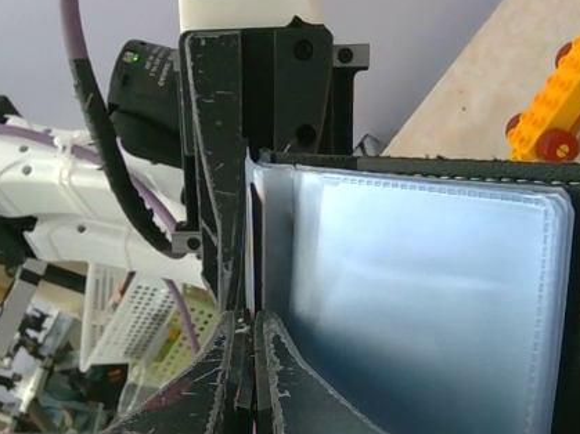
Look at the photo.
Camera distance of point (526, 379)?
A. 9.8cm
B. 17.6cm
A.
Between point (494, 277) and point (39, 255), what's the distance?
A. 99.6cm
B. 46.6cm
B.
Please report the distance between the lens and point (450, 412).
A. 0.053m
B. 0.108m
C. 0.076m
B.
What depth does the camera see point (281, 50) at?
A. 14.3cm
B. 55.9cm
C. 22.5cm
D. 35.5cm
C.
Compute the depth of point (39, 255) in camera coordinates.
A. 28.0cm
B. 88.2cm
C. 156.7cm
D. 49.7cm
D.
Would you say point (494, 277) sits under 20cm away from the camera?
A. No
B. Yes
B.
